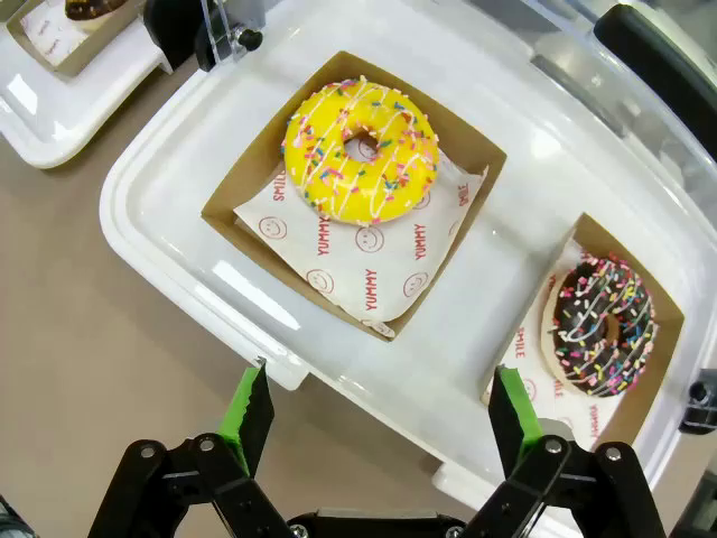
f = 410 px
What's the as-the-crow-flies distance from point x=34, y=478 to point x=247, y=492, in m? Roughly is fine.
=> 0.28 m.
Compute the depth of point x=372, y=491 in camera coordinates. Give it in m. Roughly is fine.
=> 0.24 m.
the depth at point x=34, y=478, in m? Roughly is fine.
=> 0.21 m.
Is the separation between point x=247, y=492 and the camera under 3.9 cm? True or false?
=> False.
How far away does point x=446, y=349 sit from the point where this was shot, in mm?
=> 244 mm.
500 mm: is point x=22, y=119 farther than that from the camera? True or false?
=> False.
